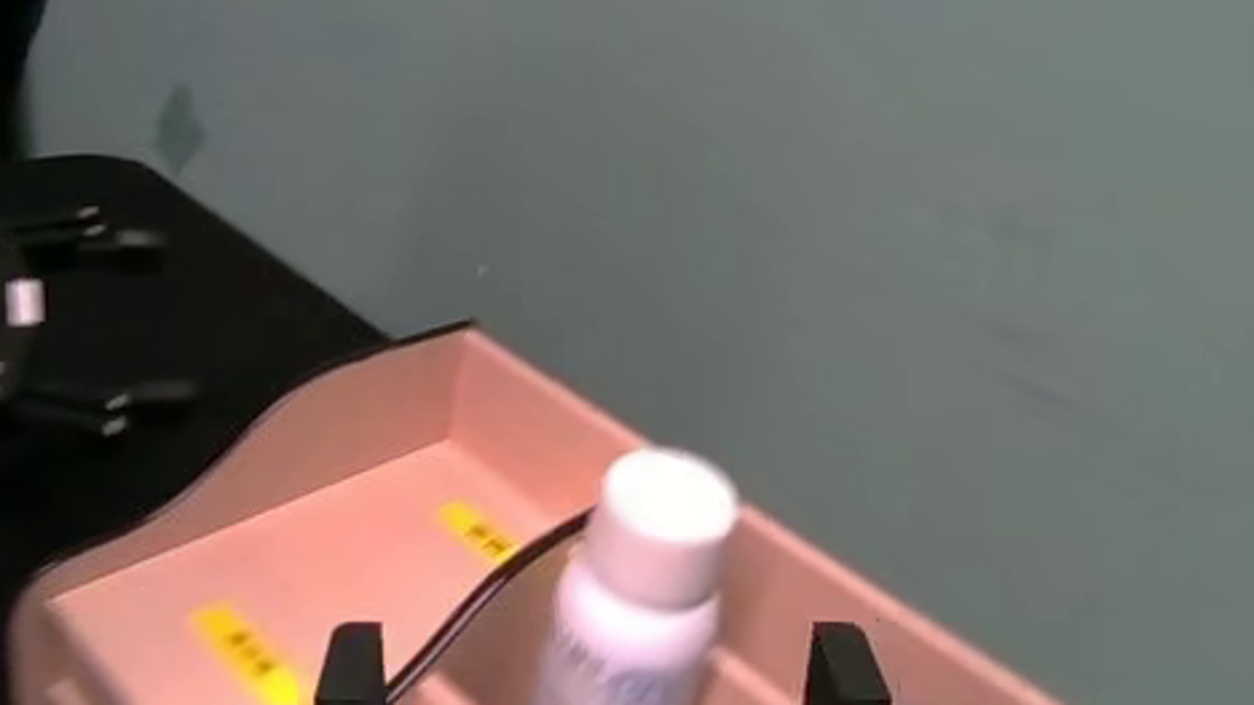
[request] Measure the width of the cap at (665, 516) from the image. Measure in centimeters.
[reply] The width of the cap at (665, 516) is 3.2 cm.
